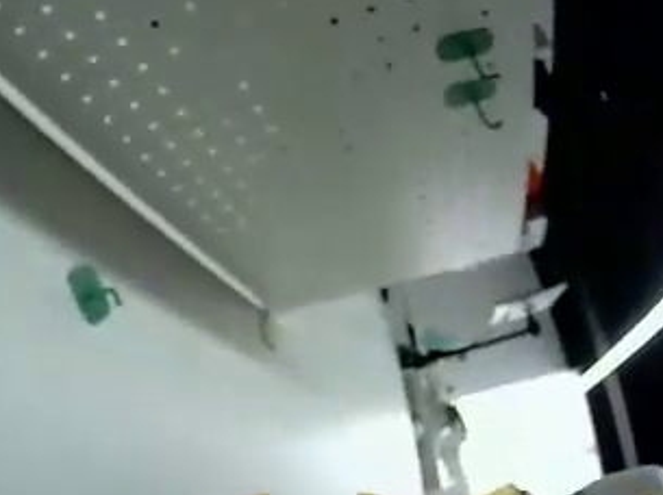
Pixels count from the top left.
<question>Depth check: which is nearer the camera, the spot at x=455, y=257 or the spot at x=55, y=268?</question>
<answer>The spot at x=55, y=268</answer>
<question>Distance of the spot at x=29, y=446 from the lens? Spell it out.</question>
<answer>Two hundred twelve millimetres</answer>
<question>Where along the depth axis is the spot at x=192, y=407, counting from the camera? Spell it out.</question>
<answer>Four hundred two millimetres</answer>
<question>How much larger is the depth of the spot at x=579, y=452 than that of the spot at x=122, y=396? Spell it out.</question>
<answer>Four thousand one hundred seventeen millimetres</answer>
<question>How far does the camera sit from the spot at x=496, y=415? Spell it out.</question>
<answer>Four thousand eight hundred forty-five millimetres</answer>
